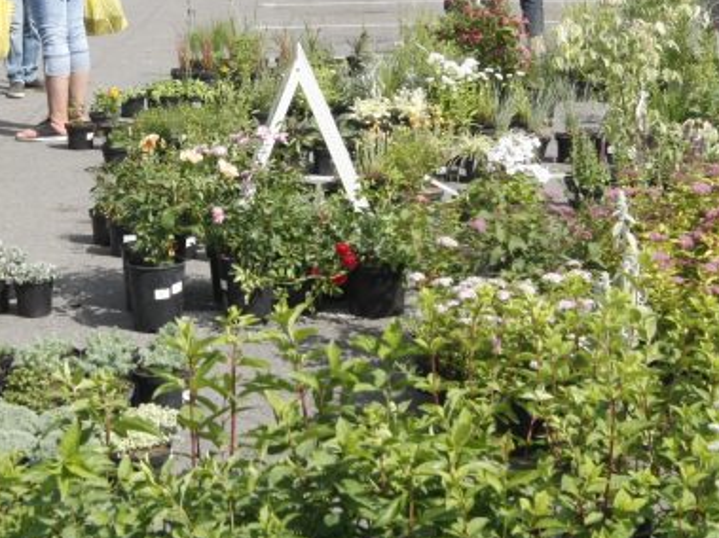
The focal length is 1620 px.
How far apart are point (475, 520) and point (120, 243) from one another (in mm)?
4497

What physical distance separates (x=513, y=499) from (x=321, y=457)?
421mm

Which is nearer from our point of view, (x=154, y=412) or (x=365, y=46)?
(x=154, y=412)

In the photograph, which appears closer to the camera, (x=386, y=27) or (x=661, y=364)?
(x=661, y=364)

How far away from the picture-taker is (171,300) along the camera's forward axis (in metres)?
6.52

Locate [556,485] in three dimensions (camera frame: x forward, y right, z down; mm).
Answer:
(3654, 430, 476)

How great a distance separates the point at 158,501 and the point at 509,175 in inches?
149

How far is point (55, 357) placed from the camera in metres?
5.21

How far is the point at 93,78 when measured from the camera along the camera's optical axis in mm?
13230

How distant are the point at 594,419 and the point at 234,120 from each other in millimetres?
5080

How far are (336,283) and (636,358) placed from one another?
2880mm

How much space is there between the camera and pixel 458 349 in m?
4.86

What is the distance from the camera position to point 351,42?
49.5 ft

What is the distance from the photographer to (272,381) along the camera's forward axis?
375 centimetres

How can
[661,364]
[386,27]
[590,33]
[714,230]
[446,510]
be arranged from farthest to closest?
[386,27] > [590,33] > [714,230] > [661,364] > [446,510]

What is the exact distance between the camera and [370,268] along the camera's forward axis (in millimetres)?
6582

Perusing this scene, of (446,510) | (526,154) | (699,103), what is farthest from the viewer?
(699,103)

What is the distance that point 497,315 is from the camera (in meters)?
4.78

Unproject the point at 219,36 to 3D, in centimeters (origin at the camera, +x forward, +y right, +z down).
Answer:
(1148, -100, -167)

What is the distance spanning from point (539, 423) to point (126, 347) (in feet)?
4.59

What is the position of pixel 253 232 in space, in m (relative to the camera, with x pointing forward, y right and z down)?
(6.42, -0.42, -0.15)

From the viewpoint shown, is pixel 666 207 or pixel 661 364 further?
pixel 666 207

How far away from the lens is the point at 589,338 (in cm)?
447
